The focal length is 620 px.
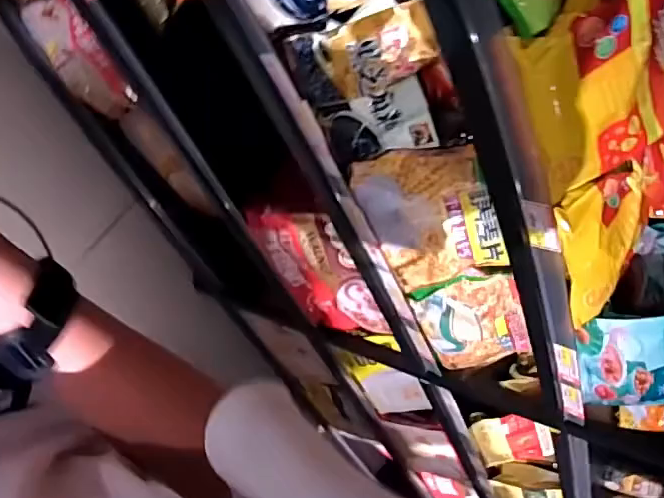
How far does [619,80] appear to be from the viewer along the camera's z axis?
594mm

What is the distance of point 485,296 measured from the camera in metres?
1.01

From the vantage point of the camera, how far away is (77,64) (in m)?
1.07

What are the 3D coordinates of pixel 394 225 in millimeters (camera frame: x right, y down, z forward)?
(91, -35, 893)

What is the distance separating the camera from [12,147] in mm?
1075

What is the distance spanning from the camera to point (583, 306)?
815mm

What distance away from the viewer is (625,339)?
2.731 ft

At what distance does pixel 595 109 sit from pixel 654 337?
0.40 meters

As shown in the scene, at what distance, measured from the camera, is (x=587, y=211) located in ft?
2.38

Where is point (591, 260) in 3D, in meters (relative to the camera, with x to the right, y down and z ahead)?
(0.341, 0.013, 0.757)

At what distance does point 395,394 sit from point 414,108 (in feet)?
3.29

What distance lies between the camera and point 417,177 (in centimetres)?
83.2

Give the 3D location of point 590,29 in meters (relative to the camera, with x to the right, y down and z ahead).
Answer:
(0.255, -0.216, 0.538)

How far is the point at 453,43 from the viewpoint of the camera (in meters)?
0.54
